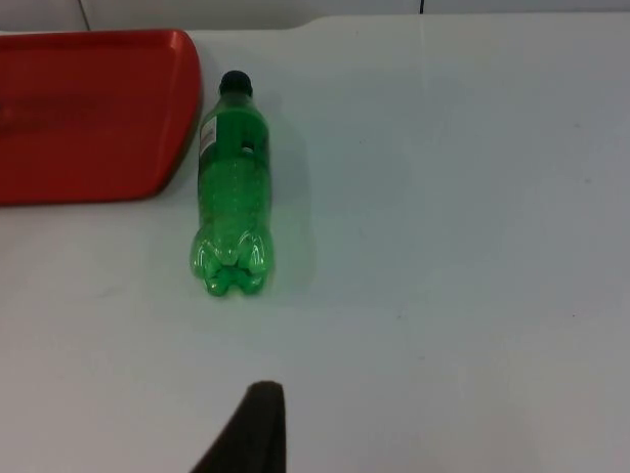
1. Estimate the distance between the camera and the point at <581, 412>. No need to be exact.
It's about 410mm away.
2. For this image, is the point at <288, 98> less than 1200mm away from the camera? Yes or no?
yes
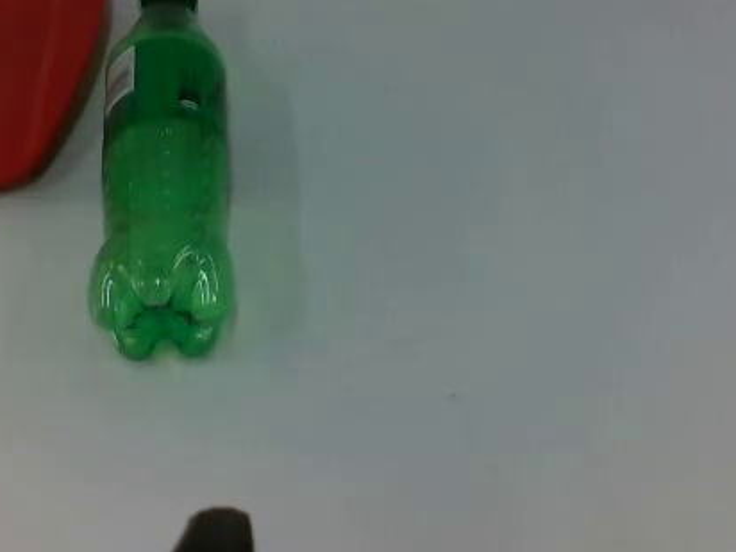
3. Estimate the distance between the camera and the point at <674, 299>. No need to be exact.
It's about 501mm away.
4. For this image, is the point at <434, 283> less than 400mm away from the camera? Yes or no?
no
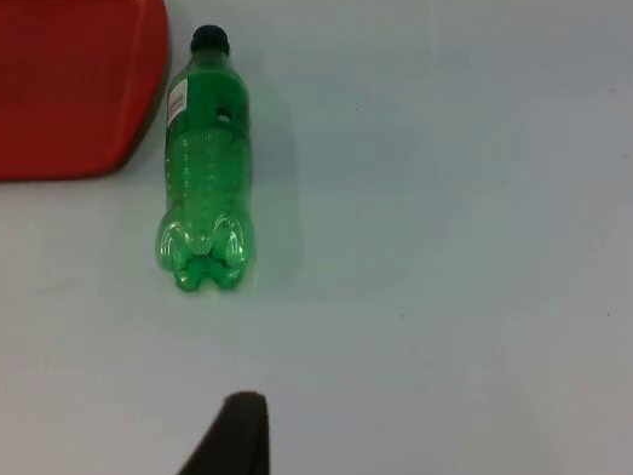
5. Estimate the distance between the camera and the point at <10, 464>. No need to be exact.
It's about 406mm away.
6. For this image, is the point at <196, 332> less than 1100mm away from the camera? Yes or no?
yes
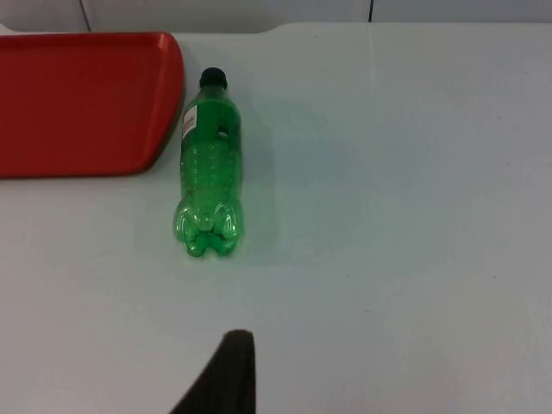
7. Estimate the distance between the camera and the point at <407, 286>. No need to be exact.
It's about 455mm away.
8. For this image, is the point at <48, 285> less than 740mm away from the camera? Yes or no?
yes
